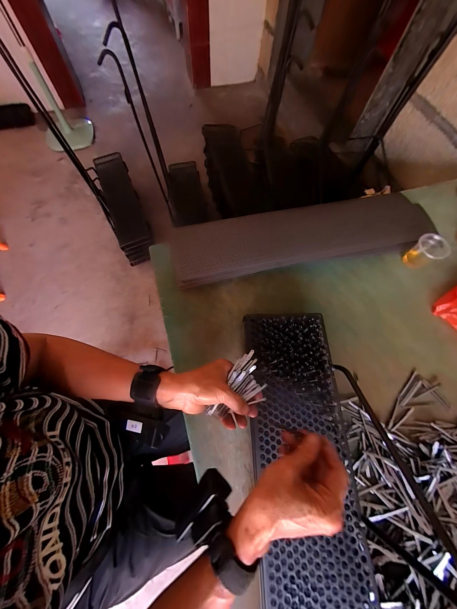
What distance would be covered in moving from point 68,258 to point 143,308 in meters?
0.52

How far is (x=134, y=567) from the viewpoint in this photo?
1.057 feet

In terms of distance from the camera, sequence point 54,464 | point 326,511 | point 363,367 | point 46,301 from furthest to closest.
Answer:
point 46,301 > point 363,367 > point 54,464 > point 326,511

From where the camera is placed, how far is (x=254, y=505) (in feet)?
0.69

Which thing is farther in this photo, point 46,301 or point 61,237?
point 61,237

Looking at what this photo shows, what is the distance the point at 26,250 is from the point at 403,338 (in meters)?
1.62

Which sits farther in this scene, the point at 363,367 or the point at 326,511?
the point at 363,367

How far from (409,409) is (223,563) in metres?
0.41

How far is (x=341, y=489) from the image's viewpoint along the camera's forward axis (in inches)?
8.34

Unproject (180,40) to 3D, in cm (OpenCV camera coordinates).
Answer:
(-36.0, -196.4, 167.5)

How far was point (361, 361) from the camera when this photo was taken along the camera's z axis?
45.5 centimetres

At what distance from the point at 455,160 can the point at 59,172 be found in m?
1.90

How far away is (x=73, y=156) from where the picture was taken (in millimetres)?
812

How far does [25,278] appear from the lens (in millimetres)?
1075

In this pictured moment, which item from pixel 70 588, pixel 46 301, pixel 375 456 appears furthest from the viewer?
pixel 46 301

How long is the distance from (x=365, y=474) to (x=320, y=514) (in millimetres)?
248

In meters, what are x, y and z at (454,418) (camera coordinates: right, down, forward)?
(0.421, 0.215, 0.412)

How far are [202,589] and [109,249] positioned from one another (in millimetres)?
1297

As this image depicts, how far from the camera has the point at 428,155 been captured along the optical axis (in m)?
0.88

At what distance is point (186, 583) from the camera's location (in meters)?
0.21

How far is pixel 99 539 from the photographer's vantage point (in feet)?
0.95

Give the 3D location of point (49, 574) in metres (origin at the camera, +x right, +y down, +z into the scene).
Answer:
(-0.163, 0.246, 0.188)
